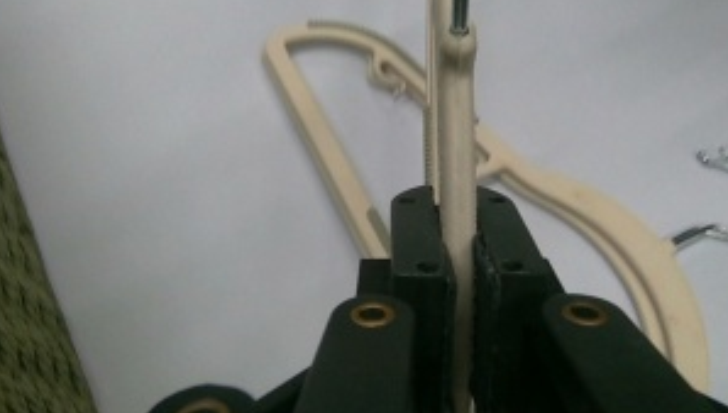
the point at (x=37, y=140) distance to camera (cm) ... 28.5
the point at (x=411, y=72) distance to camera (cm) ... 29.8
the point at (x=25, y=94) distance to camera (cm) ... 30.1
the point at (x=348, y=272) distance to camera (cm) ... 24.7
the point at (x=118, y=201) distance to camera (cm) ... 26.7
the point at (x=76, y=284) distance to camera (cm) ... 24.6
